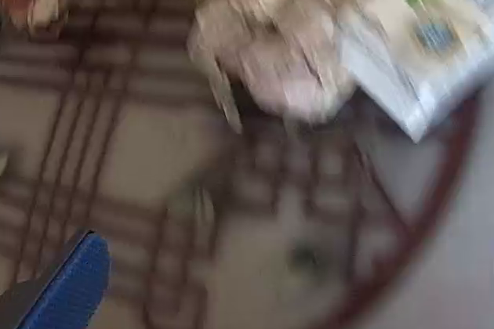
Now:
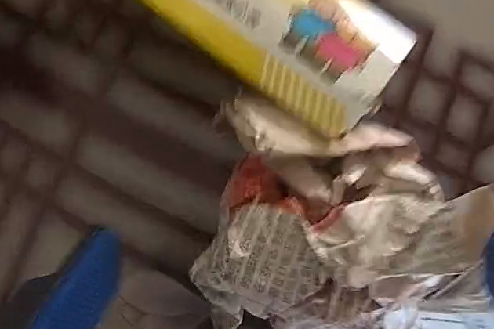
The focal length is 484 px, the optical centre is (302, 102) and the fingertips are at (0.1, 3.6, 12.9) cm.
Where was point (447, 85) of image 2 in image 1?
out of view
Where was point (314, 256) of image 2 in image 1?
[238, 11]
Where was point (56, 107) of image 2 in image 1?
[118, 44]
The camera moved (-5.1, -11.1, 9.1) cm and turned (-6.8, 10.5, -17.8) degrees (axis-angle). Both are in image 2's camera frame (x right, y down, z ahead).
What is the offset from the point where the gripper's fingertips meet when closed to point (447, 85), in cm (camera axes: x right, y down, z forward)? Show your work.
In image 1: out of view, so can't triangulate
Depth ≈ 18.6 cm
Right of the camera ≈ 5.8 cm
Down from the camera ≈ -0.7 cm
Offset = (right, down, depth) - fingertips = (5.8, -0.7, 18.6) - (0.1, 3.6, 12.9) = (5.7, -4.3, 5.7) cm
If I closed now, would that point be between the fingertips? no
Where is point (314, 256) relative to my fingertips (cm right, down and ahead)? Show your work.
In image 1: (238, 11)
Lens distortion: small
Without the rotation = (238, 11) rotated by (6.8, -10.5, 17.8) degrees = (185, -85)
Parallax in y = -85 - 256 = -341 px
Pixels from centre = -85 - 102 = -187 px
Depth = (focal length · move down - pixels from centre · move ahead) / parallax = (484 · (-11.1) - (-187) · 9.1) / (-341) = (-5372.4 - (-1701.7)) / (-341) = -3670.7 / (-341) = 10.8 cm
Right of the camera ≈ 0.3 cm
Down from the camera ≈ 3.6 cm
Offset = (right, down, depth) - fingertips = (0.3, 3.6, 10.8) - (0.1, 3.6, 12.9) = (0.2, 0.0, -2.1) cm
If I closed now, would that point be between the fingertips? yes
